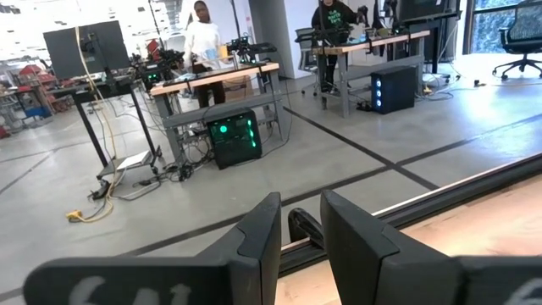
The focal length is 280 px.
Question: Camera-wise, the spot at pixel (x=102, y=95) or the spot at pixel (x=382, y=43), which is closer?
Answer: spot at pixel (x=102, y=95)

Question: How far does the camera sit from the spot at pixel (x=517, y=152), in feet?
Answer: 6.7

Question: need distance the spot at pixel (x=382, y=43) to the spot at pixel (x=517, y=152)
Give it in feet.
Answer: 5.9

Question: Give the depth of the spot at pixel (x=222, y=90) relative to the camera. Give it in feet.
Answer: 9.5

